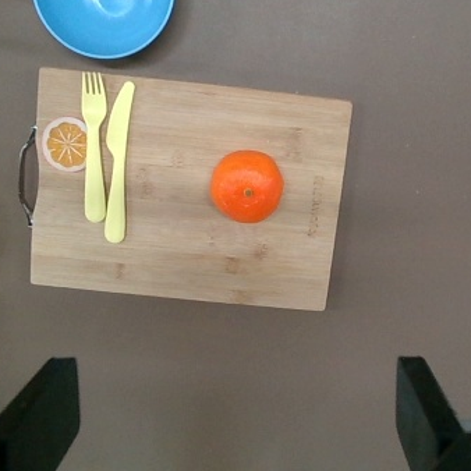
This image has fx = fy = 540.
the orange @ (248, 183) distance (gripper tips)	364 millimeters.
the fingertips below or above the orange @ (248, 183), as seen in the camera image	Below.
